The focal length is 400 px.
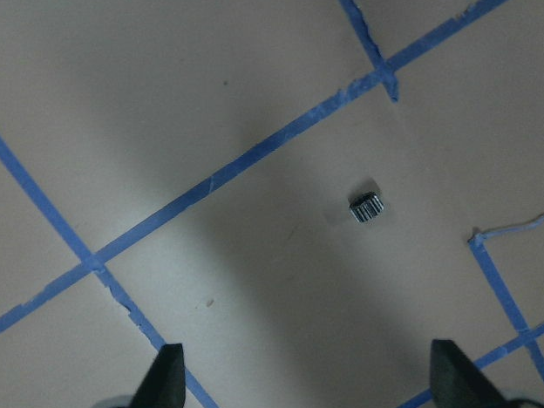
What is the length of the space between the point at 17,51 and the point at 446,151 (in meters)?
0.295

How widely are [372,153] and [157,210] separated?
0.157 m

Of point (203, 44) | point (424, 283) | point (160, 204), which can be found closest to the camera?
point (203, 44)

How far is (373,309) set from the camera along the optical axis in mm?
310

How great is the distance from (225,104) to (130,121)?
0.065 metres

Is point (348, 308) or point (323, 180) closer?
point (323, 180)

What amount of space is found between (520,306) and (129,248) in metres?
0.301

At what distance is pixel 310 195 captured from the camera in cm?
28.9

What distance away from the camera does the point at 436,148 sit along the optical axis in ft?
0.932

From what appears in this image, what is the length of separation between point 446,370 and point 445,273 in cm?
19.0

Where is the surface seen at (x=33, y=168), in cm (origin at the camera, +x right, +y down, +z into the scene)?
(-16.4, -2.4, 27.8)

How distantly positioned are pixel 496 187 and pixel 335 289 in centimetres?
13.9

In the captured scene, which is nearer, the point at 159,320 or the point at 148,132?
the point at 148,132

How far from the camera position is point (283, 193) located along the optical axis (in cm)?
28.7

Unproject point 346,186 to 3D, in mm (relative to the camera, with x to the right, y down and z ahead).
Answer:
(53, -13, 288)

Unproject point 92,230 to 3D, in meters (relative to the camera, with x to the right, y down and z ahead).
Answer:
(-0.128, 0.019, 0.289)

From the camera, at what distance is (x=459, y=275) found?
1.005ft

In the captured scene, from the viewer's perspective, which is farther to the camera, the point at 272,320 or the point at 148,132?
the point at 272,320

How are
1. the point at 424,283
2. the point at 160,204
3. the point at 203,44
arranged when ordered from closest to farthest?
the point at 203,44 < the point at 160,204 < the point at 424,283

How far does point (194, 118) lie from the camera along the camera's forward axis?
0.274m

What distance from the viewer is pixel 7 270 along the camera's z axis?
29.3 cm

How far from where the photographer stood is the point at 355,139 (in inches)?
11.05

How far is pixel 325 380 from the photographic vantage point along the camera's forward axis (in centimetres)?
32.3
